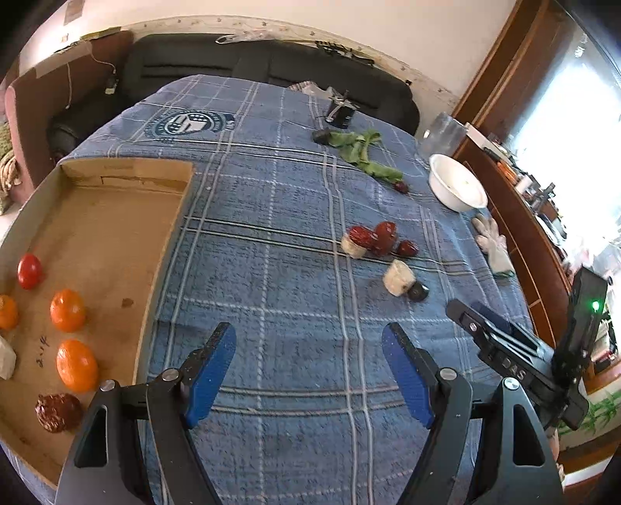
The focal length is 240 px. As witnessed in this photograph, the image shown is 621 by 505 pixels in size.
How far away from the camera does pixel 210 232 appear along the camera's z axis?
0.697 feet

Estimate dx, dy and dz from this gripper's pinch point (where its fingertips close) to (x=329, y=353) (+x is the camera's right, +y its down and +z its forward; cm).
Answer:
(1.7, 4.0, 5.4)

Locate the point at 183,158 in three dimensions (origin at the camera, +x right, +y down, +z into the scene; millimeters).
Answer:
(-162, -132, 255)

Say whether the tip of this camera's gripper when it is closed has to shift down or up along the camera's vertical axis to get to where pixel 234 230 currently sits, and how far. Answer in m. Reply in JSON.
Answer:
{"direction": "up", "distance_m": 0.065}

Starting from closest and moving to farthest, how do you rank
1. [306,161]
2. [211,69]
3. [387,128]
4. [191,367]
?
[191,367]
[306,161]
[387,128]
[211,69]

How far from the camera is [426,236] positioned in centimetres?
31.9

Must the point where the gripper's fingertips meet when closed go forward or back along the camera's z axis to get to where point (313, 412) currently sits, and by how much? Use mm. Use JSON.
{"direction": "forward", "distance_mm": 21}

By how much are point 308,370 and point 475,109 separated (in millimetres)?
1448

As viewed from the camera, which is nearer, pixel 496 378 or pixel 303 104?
pixel 496 378

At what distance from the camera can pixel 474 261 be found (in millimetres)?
331

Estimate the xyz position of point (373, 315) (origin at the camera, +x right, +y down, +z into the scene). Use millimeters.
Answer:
(61, 51, 219)

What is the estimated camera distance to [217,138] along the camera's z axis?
0.300 meters

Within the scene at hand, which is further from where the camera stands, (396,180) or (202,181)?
(396,180)

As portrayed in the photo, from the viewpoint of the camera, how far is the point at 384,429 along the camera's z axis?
156 millimetres

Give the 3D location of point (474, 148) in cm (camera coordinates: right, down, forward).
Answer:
(78.8, -54.2, 85.0)

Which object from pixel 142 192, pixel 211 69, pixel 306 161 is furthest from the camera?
pixel 211 69

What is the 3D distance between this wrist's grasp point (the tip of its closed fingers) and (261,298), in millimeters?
75

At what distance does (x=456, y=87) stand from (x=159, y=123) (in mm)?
1714

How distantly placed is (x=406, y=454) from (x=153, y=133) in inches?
19.81

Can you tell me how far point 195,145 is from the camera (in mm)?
277

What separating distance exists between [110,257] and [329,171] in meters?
0.293

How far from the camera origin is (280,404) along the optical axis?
149 mm

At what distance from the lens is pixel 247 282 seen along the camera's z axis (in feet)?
0.649

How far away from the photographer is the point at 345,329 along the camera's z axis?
20.2 cm

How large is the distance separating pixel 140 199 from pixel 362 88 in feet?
4.182

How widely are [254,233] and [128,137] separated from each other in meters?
0.276

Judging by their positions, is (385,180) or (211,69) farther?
(211,69)
